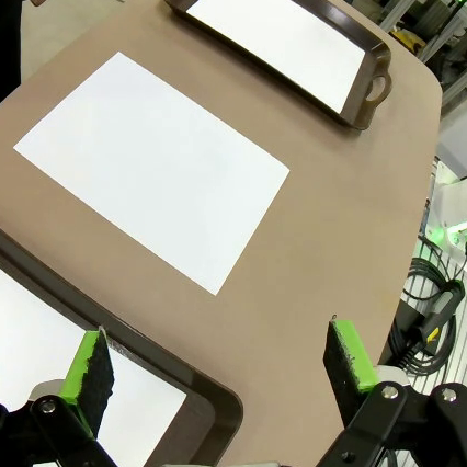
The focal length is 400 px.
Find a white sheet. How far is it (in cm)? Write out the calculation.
Position in the image: (147, 157)
Edge pixels: (64, 100), (252, 232)
Apparent span = √((252 − 64)² + (232 − 100)²) = 230 px
Real span ≈ 29.6 cm
Depth = focal length × real span / apparent span = 400 × 29.6 / 230 = 51.5 cm
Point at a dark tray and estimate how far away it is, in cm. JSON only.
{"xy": [205, 424], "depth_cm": 38.1}
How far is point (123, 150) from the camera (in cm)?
47.8
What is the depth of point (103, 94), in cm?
50.1
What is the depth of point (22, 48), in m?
1.562
